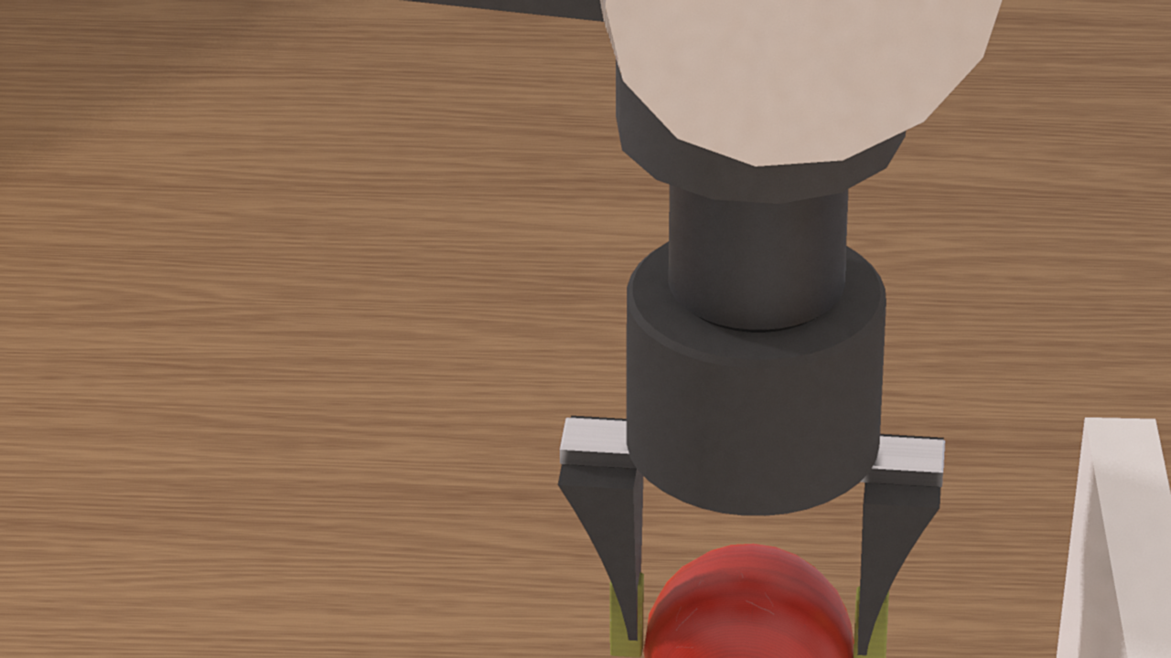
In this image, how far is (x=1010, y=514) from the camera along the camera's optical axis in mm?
3055

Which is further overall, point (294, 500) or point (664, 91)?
point (294, 500)

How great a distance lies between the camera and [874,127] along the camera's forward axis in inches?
37.60

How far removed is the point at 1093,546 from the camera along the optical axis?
3.504 ft

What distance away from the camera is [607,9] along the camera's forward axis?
0.925 m

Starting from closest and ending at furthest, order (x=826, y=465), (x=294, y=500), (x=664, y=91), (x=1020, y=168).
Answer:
(x=664, y=91)
(x=826, y=465)
(x=294, y=500)
(x=1020, y=168)

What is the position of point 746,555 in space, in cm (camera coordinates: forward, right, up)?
(110.7, 4.6, -6.5)

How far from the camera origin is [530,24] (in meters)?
3.698

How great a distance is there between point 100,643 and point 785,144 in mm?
2000

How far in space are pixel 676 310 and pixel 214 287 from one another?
2292 millimetres

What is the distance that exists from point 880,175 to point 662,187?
200 millimetres

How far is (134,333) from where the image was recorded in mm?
3239

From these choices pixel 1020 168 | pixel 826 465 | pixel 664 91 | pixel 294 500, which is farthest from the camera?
pixel 1020 168

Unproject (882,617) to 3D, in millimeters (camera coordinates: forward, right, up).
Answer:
(1097, 85, -82)

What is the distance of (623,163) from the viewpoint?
3.488 m

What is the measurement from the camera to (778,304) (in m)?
1.018

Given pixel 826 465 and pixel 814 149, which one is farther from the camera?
pixel 826 465

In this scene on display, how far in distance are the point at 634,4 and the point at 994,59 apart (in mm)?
2769

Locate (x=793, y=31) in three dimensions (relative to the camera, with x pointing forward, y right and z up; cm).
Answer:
(93.6, 5.1, 7.2)

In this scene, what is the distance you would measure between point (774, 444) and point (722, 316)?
38mm

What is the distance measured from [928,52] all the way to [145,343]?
2.327m

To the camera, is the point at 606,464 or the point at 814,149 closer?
the point at 814,149

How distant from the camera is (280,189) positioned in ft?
11.271
